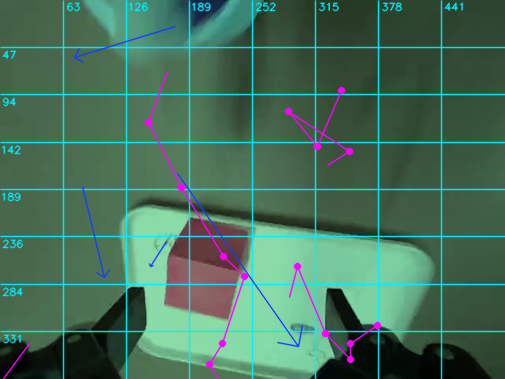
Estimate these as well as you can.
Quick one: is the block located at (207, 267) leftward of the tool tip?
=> yes
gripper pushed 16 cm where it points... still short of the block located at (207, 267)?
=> no
